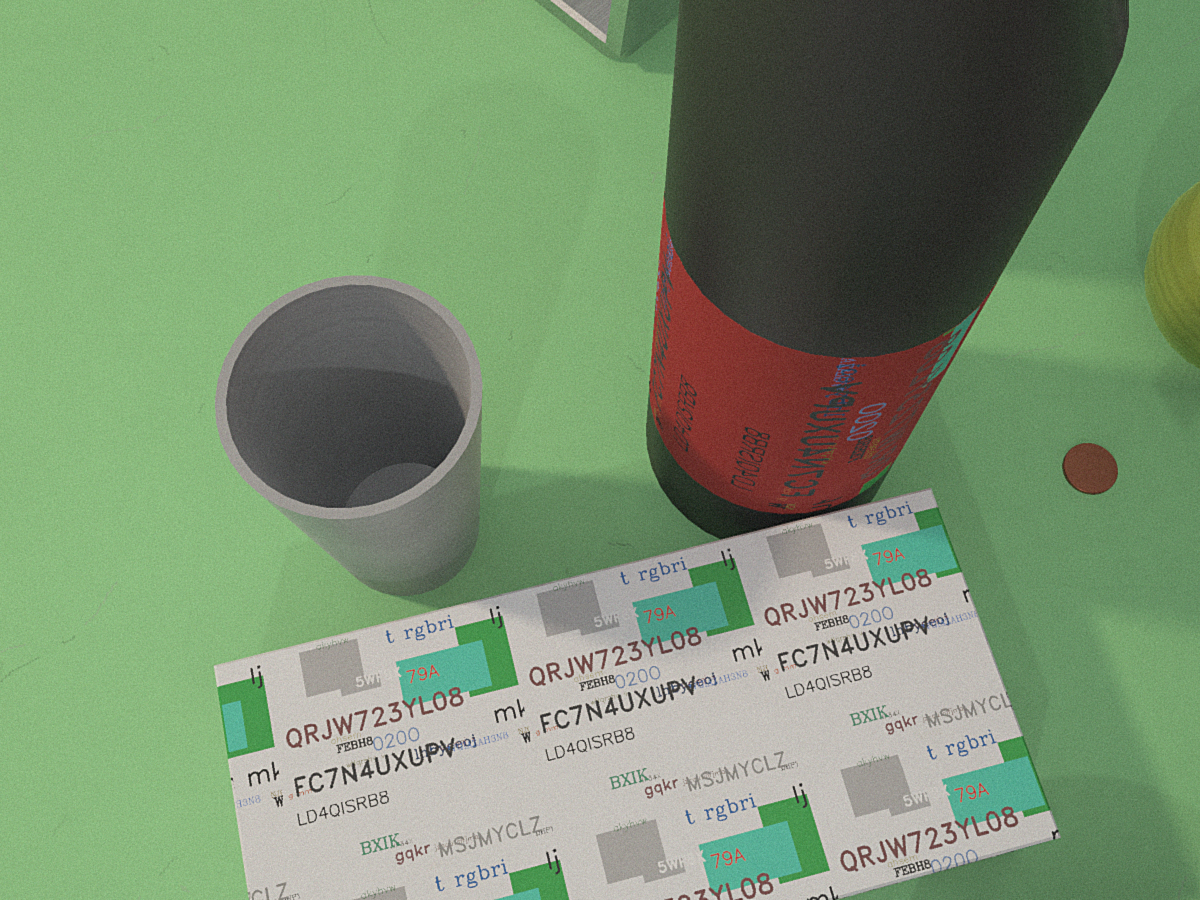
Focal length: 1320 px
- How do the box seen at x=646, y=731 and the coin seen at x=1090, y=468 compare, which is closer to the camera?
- The box.
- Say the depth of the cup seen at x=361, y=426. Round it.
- 17 inches.
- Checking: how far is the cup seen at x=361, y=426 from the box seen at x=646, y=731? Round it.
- 5 inches.
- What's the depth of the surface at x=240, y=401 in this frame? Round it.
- 14 inches.
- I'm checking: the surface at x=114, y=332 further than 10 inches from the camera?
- Yes.
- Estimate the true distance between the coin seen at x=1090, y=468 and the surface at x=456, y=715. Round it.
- 9 inches.
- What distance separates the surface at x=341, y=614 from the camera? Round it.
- 18 inches.
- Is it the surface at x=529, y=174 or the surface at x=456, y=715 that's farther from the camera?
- The surface at x=529, y=174.
